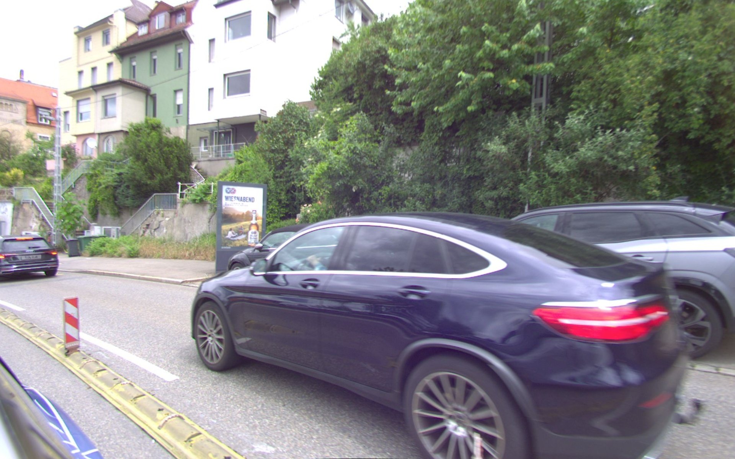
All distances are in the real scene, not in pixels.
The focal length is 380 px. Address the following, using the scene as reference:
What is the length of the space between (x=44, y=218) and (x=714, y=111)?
3305 cm

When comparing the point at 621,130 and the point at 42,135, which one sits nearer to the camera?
the point at 621,130

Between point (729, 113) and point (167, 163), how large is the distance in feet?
75.7

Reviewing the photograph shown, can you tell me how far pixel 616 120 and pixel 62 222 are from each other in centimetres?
2801

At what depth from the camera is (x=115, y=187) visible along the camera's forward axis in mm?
22717

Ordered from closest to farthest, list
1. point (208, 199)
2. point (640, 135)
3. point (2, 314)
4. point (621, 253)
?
point (621, 253)
point (640, 135)
point (2, 314)
point (208, 199)

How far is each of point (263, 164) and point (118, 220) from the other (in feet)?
46.8

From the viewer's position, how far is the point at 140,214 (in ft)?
77.2

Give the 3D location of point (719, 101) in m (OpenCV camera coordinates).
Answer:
(5.63, -1.94, 6.00)

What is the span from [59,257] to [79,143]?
87.1ft

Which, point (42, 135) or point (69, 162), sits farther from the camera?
point (42, 135)

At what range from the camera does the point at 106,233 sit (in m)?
23.2

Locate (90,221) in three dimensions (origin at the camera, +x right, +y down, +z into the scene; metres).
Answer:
(-18.40, -0.42, 25.89)

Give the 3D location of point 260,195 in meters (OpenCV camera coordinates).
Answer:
(-3.01, -0.94, 11.36)

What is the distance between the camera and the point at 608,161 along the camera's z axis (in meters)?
6.53

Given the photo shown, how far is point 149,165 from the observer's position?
2095 cm

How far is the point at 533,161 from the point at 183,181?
2013 centimetres

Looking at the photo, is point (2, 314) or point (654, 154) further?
point (2, 314)

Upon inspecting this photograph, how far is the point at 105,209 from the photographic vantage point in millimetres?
22936

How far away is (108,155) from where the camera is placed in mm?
28074

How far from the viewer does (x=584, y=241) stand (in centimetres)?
190

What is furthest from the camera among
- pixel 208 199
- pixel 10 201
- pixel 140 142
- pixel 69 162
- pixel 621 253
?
pixel 69 162

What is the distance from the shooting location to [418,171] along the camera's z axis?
11.5 m
